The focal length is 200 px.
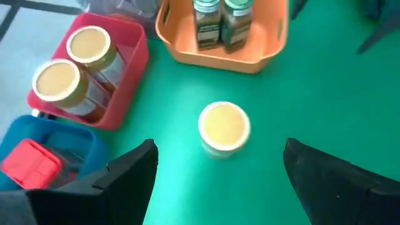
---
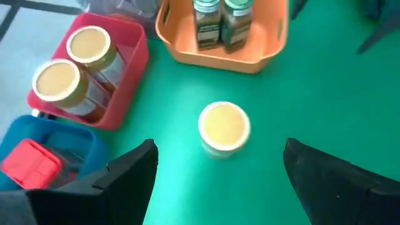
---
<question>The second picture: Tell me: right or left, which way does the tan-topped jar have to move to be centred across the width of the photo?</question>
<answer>right</answer>
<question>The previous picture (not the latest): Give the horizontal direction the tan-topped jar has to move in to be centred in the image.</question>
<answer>right</answer>
